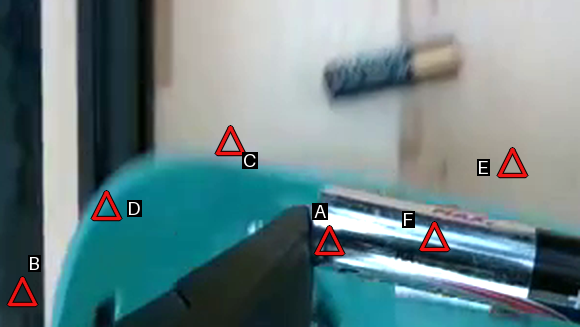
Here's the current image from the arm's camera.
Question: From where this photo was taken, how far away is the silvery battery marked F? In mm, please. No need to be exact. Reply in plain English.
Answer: The z-distance from the camera to the silvery battery marked F is 97 millimeters.

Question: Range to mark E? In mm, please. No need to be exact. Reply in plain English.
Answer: The estimated depth of mark E from the camera is 222 millimeters.

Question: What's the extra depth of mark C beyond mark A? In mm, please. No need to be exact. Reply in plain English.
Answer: Along the depth axis, mark C lies beyond mark A by 148 millimeters.

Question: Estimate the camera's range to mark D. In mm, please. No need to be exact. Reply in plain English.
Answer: Mark D lies at roughly 171 millimeters from the camera.

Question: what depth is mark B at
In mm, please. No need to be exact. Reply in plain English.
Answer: The picture puts mark B at a depth of 575 millimeters.

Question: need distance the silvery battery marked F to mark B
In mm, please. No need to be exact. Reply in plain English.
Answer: The silvery battery marked F and mark B are 544 millimeters apart.

